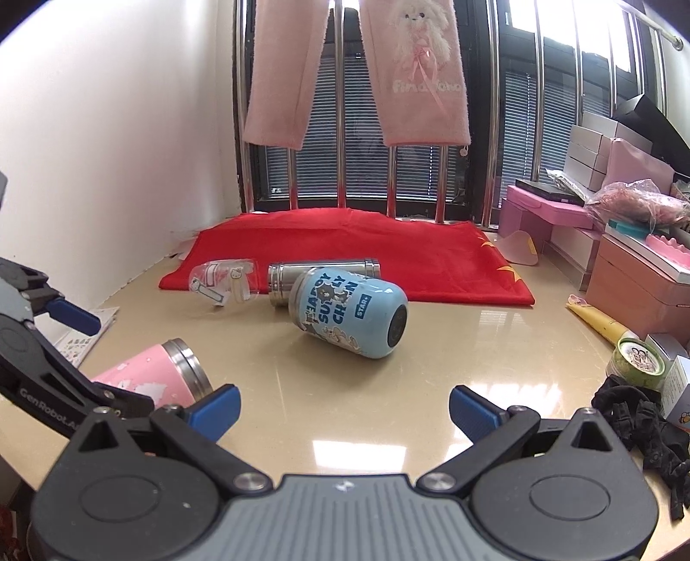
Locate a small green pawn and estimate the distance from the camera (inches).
not found
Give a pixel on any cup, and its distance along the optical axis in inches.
[151, 376], 8.3 inches
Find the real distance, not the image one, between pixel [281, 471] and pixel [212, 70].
approx. 41.1 inches
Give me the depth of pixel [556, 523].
approx. 1.5 inches
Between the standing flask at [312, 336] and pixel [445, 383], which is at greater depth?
not visible
